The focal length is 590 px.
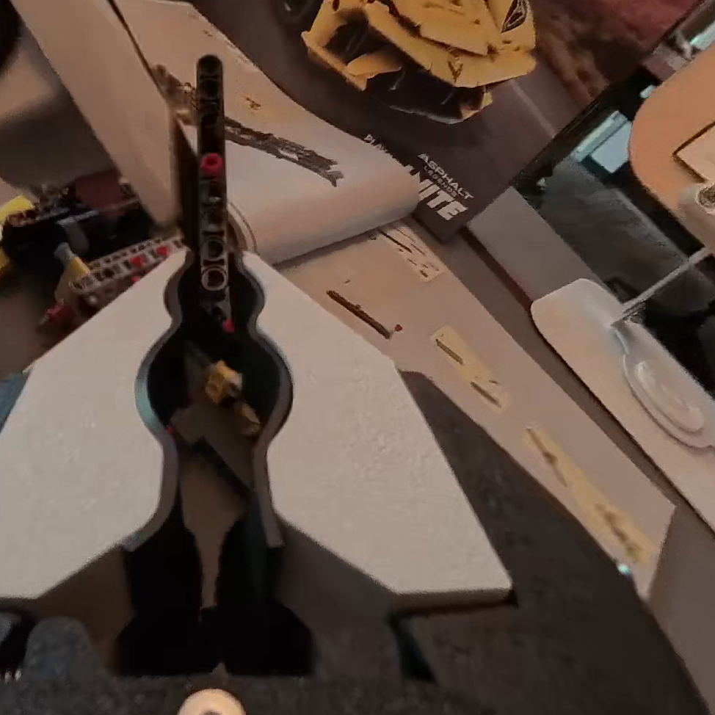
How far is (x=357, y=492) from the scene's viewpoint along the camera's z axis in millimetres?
78

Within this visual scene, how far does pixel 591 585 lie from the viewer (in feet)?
0.242

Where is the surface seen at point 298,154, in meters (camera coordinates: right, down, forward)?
(-0.042, -0.134, 0.382)

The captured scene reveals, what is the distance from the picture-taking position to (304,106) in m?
0.472

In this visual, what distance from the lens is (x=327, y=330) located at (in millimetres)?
107

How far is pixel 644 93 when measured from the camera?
1.514m

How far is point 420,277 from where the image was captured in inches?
16.48

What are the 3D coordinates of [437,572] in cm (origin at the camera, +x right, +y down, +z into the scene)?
(0.8, 2.4, 7.1)

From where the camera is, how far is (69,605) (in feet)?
0.199

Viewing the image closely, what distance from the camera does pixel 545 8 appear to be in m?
0.390

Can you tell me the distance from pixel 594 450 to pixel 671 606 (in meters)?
0.092

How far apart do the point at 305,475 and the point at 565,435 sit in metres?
0.362

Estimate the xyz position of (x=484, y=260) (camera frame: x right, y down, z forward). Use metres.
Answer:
(0.093, -0.080, 0.507)

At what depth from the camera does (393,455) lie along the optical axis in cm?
8.5
